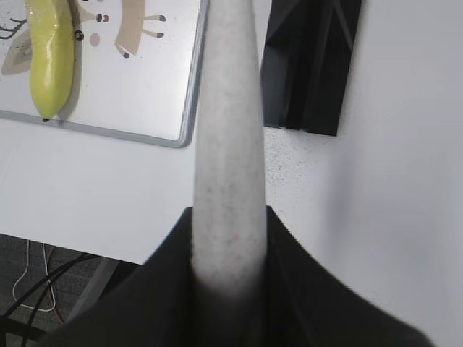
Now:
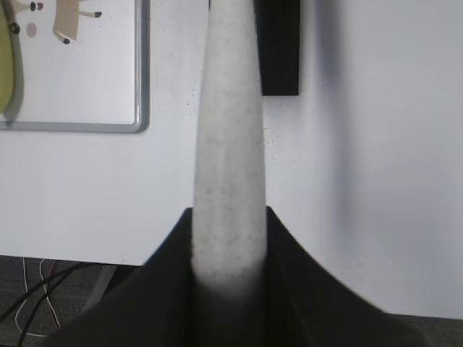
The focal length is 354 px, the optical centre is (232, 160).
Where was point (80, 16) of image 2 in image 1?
[143, 34]
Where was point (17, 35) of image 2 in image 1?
[80, 42]
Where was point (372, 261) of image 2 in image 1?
[382, 300]
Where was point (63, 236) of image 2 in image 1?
[96, 232]
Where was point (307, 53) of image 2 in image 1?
[349, 99]
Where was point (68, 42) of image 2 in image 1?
[128, 56]
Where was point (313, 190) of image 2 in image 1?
[337, 226]
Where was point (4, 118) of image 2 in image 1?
[58, 117]
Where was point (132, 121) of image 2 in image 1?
[176, 138]
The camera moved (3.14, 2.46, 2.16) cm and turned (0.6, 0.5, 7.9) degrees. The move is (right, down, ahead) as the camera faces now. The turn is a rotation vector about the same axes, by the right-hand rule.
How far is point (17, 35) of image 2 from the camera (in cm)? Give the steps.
In image 1: (80, 42)
Lens distortion: small
Without the rotation = (80, 42) rotated by (-0.6, -0.5, -7.9) degrees = (62, 68)
Disparity in x = 62 - 17 = 45 px
Pixels from centre = 62 - 232 = -170 px
Depth = (focal length · move right - pixels from centre · move ahead) / disparity = (354 · 3.14 - (-170) · 2.16) / 45 = (1111.56 - (-367.2)) / 45 = 1478.76 / 45 = 32.9 cm
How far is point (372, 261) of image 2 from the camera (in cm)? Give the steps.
In image 1: (382, 300)
Lens distortion: small
Without the rotation = (382, 300) rotated by (-0.6, -0.5, -7.9) degrees = (397, 282)
Disparity in x = 397 - 372 = 25 px
Pixels from centre = 397 - 232 = 165 px
Depth = (focal length · move right - pixels from centre · move ahead) / disparity = (354 · 3.14 - 165 · 2.16) / 25 = (1111.56 - 356.4) / 25 = 755.16 / 25 = 30.2 cm
